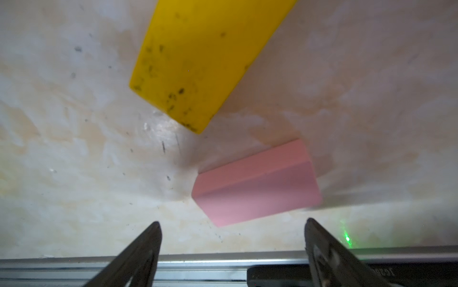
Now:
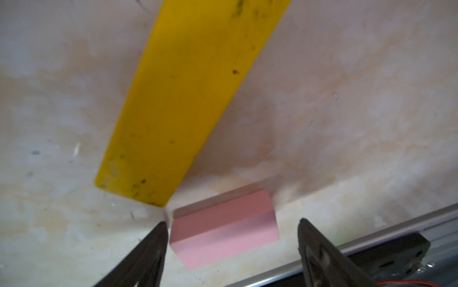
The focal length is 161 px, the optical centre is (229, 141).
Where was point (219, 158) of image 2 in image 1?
[270, 92]
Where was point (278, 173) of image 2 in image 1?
[340, 131]
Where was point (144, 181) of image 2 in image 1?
[182, 91]
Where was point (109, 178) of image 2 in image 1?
[145, 79]
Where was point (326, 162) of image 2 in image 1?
[413, 128]
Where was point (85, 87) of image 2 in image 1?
out of view
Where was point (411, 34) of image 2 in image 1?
out of view
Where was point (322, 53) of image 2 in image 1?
out of view
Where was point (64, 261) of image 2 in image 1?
[100, 179]
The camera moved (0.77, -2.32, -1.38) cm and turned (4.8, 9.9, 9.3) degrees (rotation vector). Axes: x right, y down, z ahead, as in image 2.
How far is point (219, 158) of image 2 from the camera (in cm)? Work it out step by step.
Same point in image 1: (270, 92)
Lens distortion: small
Without the rotation = (270, 92) rotated by (-4.8, -9.9, -9.3) degrees = (234, 104)
Parallax in y = 104 - 158 = -54 px
Pixels from centre = 104 - 141 = -37 px
Depth = (focal length * move down - pixels from centre * move ahead) / parallax = (161 * (-2.32) - (-37) * (-1.38)) / (-54) = (-373.52 - 51.06) / (-54) = -424.58 / (-54) = 7.9 cm
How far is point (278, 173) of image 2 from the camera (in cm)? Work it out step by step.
Same point in image 1: (340, 131)
Lens distortion: small
Without the rotation = (340, 131) rotated by (-4.8, -9.9, -9.3) degrees = (301, 131)
Parallax in y = 131 - 173 = -42 px
Pixels from centre = 131 - 141 = -10 px
Depth = (focal length * move down - pixels from centre * move ahead) / parallax = (161 * (-2.32) - (-10) * (-1.38)) / (-42) = (-373.52 - 13.8) / (-42) = -387.32 / (-42) = 9.2 cm
